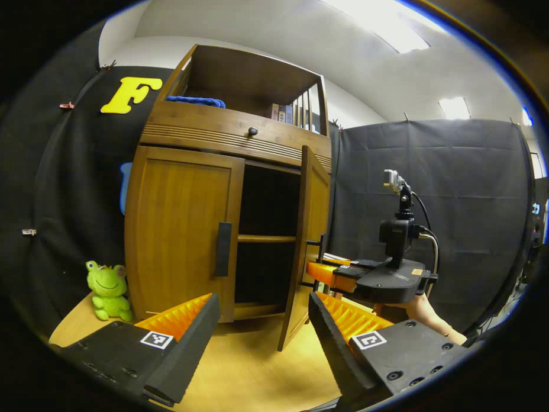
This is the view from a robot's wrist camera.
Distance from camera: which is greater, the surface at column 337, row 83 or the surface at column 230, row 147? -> The surface at column 337, row 83
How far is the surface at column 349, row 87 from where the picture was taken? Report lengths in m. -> Approx. 1.77 m
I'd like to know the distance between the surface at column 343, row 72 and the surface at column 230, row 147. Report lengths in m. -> Approx. 2.22 m
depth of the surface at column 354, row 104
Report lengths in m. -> Approx. 1.81 m
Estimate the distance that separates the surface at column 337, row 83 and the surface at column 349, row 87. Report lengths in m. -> Approx. 0.16 m
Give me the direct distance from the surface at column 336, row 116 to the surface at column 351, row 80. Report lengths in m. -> Approx. 0.70 m
